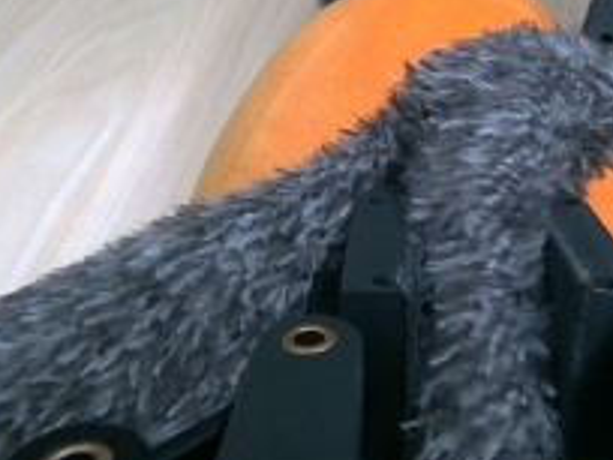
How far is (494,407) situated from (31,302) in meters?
0.063

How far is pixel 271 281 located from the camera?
3.69 inches

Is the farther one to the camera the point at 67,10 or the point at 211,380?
the point at 67,10

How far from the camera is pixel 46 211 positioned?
22.8cm

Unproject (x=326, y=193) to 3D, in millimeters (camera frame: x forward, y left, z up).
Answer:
(97, -3, 5)

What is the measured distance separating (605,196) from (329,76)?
2.28 inches

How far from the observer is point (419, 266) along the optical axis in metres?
0.085

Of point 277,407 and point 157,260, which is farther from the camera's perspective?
point 157,260

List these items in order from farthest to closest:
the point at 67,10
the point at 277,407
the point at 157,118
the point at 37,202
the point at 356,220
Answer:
the point at 67,10 > the point at 157,118 > the point at 37,202 > the point at 356,220 > the point at 277,407

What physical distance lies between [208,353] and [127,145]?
0.167 metres

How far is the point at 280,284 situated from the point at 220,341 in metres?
0.011

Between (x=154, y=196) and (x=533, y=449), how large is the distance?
18.1cm

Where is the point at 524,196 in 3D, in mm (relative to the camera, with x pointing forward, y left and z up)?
(87, -30, 5)

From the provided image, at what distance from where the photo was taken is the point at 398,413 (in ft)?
0.255

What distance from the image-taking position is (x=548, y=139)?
9.1 centimetres

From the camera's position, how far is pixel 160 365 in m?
0.092

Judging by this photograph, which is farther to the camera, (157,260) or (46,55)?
(46,55)

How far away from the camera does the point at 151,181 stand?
235mm

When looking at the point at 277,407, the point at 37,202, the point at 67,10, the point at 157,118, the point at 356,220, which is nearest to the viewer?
the point at 277,407

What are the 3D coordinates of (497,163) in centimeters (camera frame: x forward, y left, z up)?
(8.8, -2.7, 0.9)

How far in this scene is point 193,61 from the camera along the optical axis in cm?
26.8

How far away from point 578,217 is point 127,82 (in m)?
0.212

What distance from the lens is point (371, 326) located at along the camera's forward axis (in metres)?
0.076
